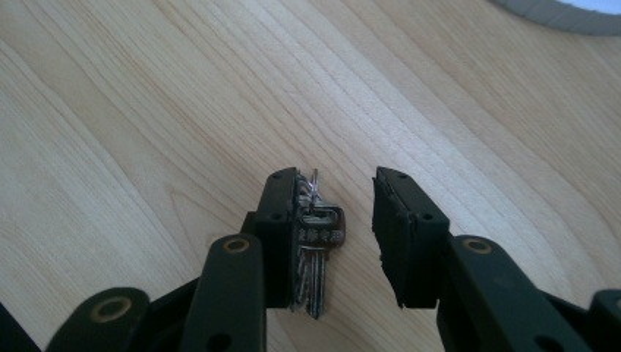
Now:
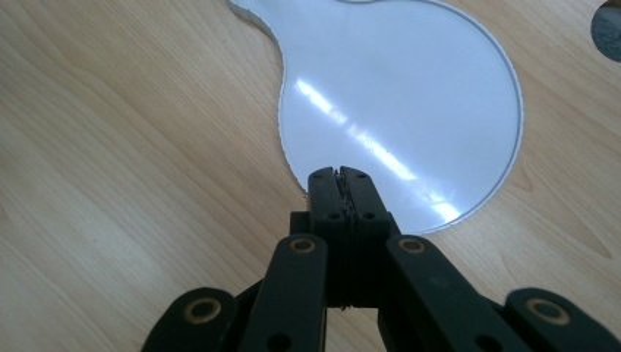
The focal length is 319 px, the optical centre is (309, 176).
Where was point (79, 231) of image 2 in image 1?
[98, 15]
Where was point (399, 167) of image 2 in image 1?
out of view
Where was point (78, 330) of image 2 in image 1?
[84, 165]
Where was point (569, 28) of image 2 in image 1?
out of view
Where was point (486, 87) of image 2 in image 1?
out of view
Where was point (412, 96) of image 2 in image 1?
out of view
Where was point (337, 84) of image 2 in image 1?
out of view
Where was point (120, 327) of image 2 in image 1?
[149, 164]
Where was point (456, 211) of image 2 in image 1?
out of view
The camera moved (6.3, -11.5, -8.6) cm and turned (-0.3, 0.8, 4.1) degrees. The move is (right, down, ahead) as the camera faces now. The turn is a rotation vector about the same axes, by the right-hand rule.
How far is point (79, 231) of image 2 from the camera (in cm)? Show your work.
Same point in image 1: (98, 15)
Lens distortion: small
With the camera's turn undone = (98, 15) rotated by (0.3, -0.8, -4.1) degrees = (80, 27)
Shift in y = 27 - 231 = -204 px
Pixels from centre = 27 - 176 = -149 px
Depth = (focal length × move down - pixels from centre × move ahead) / shift = (319 × (-11.5) - (-149) × (-8.6)) / (-204) = (-3668.5 - 1281.4) / (-204) = -4949.9 / (-204) = 24.3 cm
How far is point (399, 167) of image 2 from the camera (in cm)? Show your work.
Same point in image 1: out of view, so can't triangulate
Depth ≈ 22.3 cm
